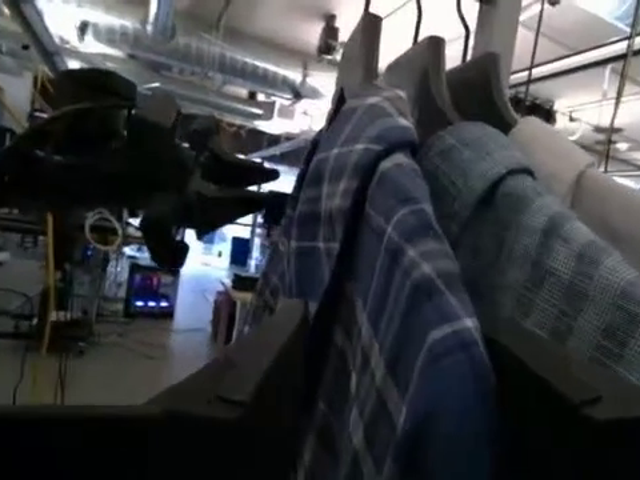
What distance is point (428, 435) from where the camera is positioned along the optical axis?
80mm

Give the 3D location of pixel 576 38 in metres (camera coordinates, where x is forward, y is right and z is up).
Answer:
(3.015, 1.870, 1.472)

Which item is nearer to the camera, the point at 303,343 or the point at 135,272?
the point at 303,343

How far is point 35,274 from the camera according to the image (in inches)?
46.09

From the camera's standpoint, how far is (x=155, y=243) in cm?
37.7

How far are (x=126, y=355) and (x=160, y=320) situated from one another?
83.1 centimetres

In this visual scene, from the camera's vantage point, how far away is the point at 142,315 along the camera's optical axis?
3.925 metres

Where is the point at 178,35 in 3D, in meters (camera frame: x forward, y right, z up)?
(3.819, -1.228, 1.779)

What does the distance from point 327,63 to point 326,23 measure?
636 mm

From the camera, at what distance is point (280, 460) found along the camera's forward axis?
7.7cm

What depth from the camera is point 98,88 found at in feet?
1.383

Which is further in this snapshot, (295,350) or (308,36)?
(308,36)

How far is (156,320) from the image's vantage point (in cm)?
400.0

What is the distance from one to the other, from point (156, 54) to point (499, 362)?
14.265ft

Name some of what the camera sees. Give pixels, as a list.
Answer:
- plaid cloth [379,267]
- blue-grey striped shirt [515,228]

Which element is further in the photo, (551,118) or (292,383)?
(551,118)

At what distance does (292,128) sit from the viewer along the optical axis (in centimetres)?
490.4
